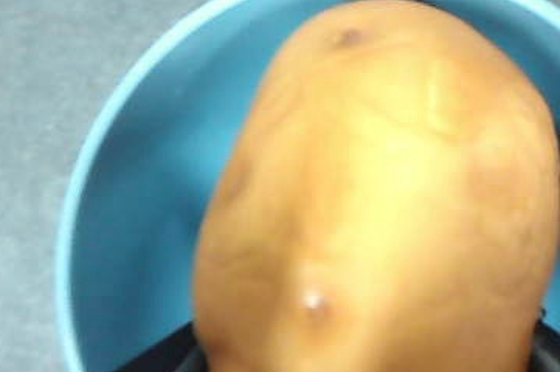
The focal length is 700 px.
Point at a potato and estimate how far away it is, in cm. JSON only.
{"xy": [377, 259], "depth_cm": 9.1}
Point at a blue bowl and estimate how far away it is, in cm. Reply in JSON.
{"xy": [129, 182], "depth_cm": 14.8}
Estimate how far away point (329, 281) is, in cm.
9.0
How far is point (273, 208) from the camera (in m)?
0.10
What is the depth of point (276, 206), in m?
0.10
